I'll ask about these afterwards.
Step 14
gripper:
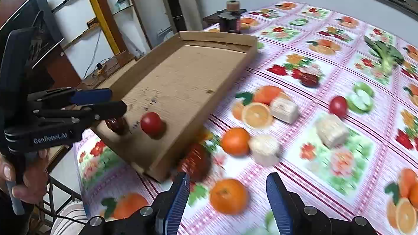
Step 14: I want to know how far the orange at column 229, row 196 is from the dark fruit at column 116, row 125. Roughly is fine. 20cm
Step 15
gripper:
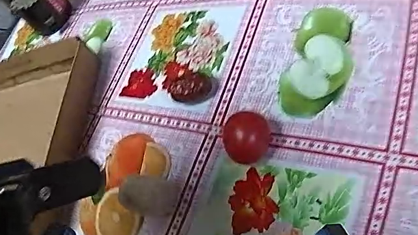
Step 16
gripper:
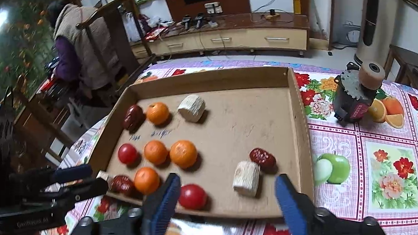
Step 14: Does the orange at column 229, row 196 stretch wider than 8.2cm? nope
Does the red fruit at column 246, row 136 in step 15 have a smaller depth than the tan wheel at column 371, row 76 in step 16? nope
